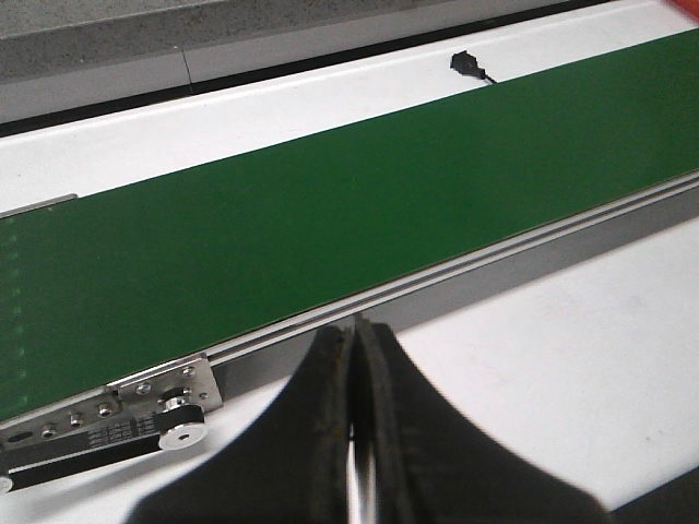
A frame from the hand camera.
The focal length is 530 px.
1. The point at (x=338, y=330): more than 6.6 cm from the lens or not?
Yes.
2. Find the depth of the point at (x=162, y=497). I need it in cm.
5.9
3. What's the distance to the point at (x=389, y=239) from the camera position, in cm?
35.1
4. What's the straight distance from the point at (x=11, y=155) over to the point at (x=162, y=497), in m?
0.538
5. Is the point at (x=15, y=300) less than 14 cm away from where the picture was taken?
No.
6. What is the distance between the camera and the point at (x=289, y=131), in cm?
52.4
